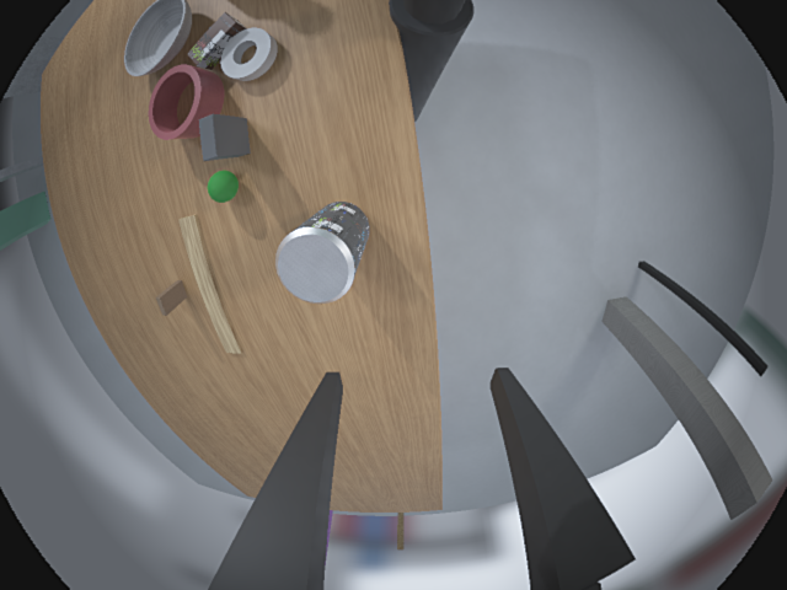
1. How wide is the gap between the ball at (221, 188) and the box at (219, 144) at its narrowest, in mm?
16 mm
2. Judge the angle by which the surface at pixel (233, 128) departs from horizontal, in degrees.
90°
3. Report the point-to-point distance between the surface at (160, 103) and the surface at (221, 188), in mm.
164 mm
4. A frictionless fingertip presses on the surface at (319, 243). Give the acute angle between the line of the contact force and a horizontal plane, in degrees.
90°
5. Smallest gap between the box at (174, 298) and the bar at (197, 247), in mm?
40 mm
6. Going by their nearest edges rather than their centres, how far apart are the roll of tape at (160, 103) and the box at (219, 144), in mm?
27 mm
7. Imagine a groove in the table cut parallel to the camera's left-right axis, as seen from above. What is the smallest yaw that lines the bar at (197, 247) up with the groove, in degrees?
87°
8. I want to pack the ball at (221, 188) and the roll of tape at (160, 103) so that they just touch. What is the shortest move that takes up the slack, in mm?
64 mm
